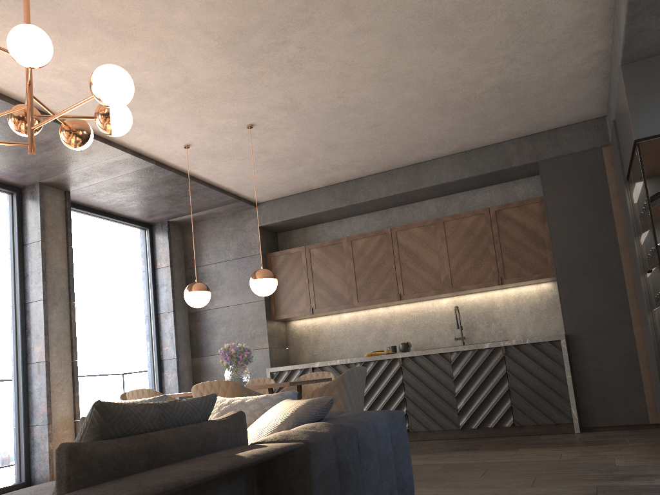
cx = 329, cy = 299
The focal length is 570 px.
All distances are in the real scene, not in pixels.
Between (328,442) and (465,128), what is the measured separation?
437cm

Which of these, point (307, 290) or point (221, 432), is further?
point (307, 290)

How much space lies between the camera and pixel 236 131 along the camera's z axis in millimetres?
5150

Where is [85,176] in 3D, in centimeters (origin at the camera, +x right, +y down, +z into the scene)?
(-245, -124, 570)

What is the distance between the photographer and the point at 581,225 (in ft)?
18.5

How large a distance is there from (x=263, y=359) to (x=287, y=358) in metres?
0.47

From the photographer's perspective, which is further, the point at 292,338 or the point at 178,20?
the point at 292,338

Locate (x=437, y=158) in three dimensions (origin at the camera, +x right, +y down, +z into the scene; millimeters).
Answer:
(1202, -1567, 6336)

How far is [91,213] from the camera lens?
21.8ft

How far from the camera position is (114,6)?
132 inches

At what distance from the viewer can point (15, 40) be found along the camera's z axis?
2543 mm

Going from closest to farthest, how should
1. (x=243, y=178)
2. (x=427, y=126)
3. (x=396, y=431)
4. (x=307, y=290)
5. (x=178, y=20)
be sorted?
(x=396, y=431) → (x=178, y=20) → (x=427, y=126) → (x=243, y=178) → (x=307, y=290)

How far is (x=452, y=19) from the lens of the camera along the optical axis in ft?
12.5

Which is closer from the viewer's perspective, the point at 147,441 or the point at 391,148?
the point at 147,441

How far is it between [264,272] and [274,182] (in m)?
2.12

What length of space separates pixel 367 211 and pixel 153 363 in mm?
3325

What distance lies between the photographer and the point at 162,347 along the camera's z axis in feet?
24.0

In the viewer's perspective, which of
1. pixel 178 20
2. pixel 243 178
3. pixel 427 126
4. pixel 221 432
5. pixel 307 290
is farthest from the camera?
pixel 307 290

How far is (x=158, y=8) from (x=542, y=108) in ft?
11.8

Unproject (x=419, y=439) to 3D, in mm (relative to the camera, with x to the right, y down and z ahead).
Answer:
(957, 1496, 6102)

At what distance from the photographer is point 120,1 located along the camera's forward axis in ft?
10.9

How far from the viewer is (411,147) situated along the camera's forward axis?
595cm

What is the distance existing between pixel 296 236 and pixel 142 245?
6.59 feet
